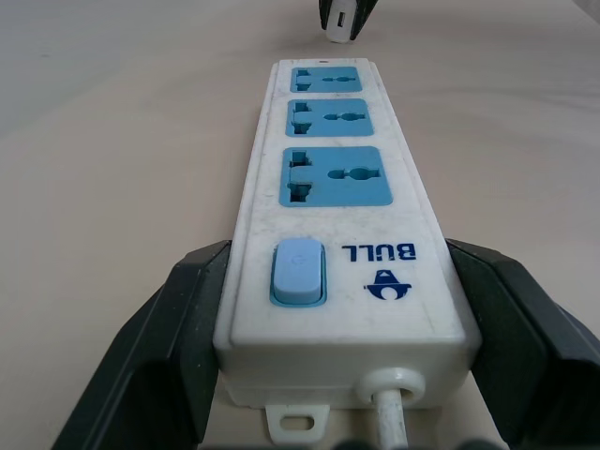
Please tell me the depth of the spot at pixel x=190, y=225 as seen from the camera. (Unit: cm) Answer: I'd say 15.4 cm.
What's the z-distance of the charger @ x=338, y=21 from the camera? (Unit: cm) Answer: 27.1 cm.
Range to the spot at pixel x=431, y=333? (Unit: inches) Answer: About 2.9 in from the camera.
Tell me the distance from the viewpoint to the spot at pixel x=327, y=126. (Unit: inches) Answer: That's 5.6 in.
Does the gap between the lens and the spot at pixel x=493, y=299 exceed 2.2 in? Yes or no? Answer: yes
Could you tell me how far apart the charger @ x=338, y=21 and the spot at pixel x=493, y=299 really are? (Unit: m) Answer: Close to 0.259 m.
